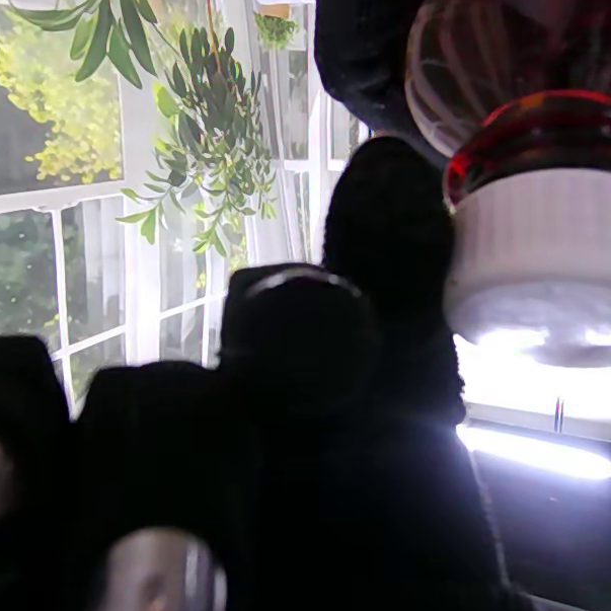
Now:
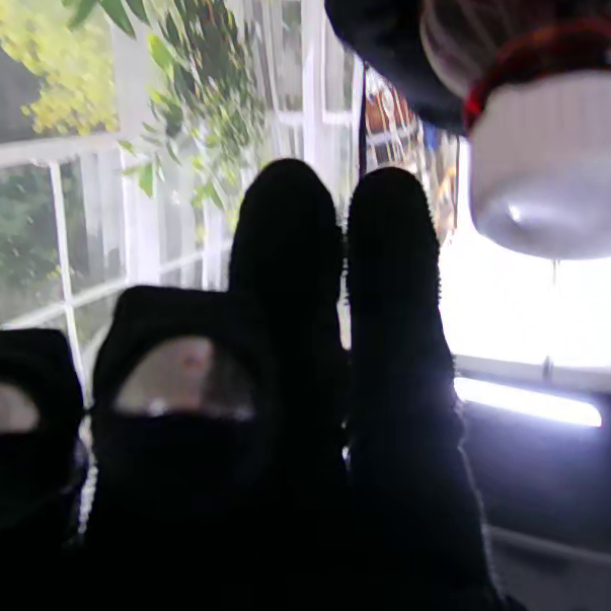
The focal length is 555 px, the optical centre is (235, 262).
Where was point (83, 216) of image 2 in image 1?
[83, 263]
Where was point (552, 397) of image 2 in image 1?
[563, 447]
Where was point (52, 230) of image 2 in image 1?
[51, 277]
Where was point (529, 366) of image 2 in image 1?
[540, 415]
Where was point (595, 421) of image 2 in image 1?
[608, 473]
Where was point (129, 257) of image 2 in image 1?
[128, 304]
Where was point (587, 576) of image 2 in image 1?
out of view
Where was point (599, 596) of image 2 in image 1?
out of view
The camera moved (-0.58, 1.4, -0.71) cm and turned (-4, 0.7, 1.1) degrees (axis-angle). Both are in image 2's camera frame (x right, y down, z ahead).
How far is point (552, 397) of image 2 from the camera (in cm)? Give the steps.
Match in image 1: (563, 447)
Lens distortion: small
Corrected for the turn = (563, 447) rotated by (4, -0.7, -1.1) degrees = (551, 398)
Disparity in x = 551 - 552 = -1 px, too small to triangulate
Depth ≈ 235.2 cm
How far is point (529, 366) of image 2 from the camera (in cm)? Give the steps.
Match in image 1: (540, 415)
Lens distortion: small
Corrected for the turn = (540, 415) rotated by (4, -0.7, -1.1) degrees = (529, 368)
Disparity in y = 368 - 366 = 2 px, too small to triangulate
Depth ≈ 279.7 cm
